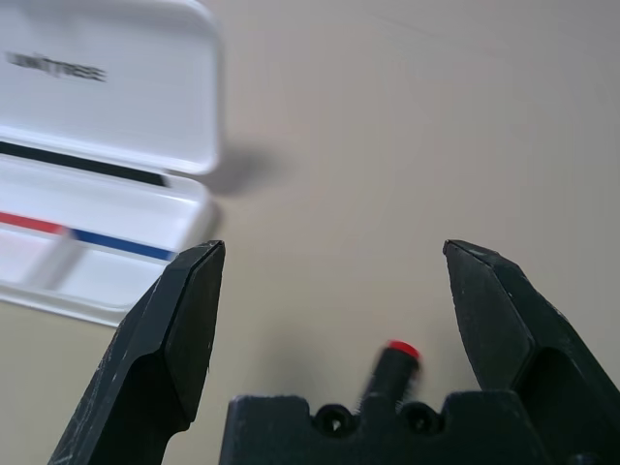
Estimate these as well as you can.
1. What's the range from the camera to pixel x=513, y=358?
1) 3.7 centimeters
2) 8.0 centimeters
2
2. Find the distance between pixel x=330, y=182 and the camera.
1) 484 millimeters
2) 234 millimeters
2
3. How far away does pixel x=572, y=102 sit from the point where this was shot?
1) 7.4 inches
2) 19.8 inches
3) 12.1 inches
3
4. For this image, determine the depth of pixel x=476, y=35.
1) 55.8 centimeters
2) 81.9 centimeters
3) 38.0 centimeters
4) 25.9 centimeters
3
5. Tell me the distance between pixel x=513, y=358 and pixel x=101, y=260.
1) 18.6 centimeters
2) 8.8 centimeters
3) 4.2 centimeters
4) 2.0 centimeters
1
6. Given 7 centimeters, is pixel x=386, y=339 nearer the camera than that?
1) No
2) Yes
1
